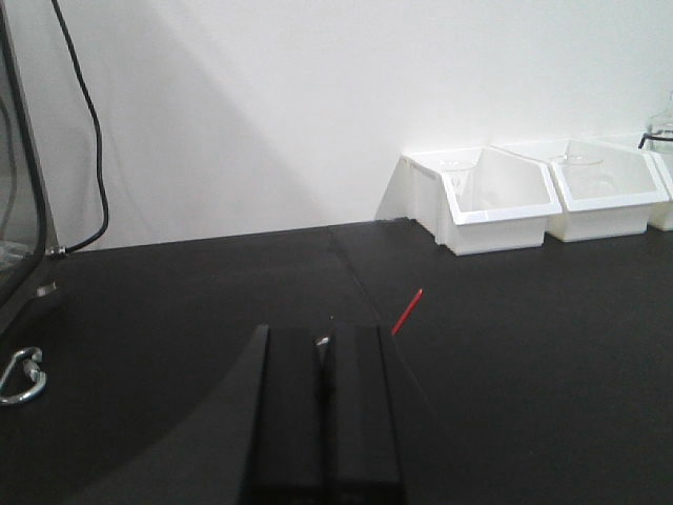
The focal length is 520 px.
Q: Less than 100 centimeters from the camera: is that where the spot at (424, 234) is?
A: Yes.
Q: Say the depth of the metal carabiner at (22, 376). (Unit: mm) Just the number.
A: 487
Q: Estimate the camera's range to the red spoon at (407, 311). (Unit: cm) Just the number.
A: 56.9
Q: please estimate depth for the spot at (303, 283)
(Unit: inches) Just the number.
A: 26.1
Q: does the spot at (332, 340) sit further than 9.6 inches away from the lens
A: No.
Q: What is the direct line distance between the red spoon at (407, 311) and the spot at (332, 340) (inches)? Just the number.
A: 18.8
